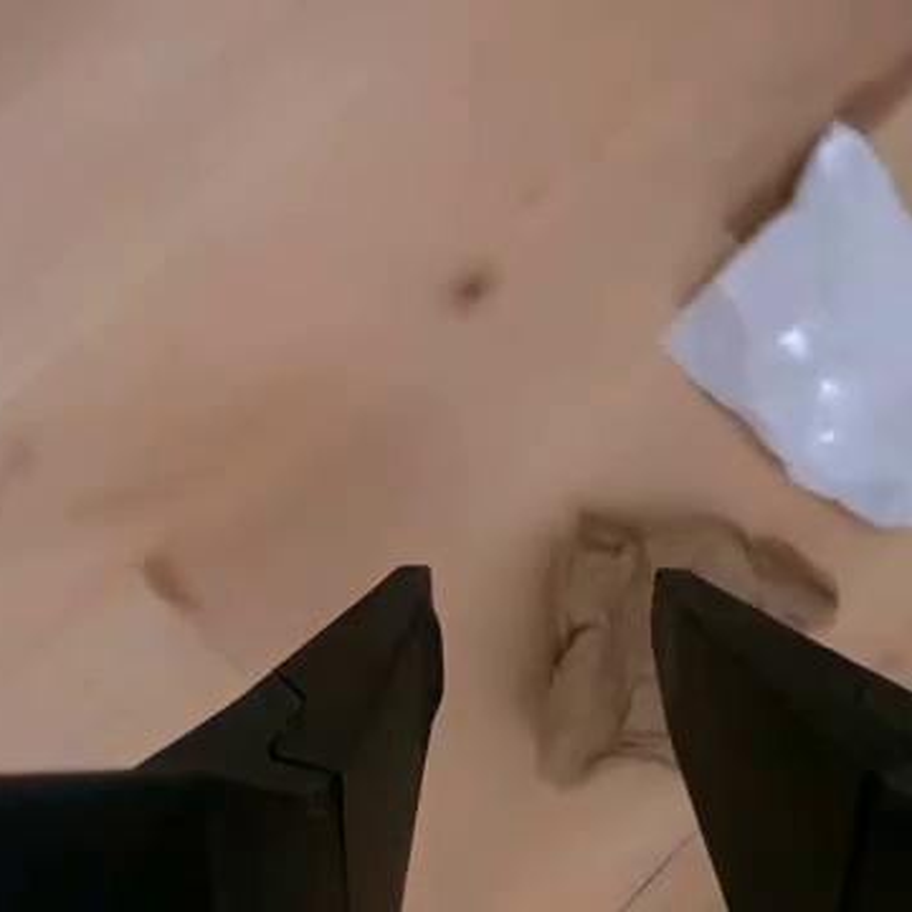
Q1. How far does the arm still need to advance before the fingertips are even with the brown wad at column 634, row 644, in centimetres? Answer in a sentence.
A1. The brown wad at column 634, row 644 lies ahead of the gripper tips, along the gripper axis, by 6.7 cm.

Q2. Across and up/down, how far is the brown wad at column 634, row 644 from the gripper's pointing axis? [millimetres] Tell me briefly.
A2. The gripper should go 26 mm right and 48 mm down.

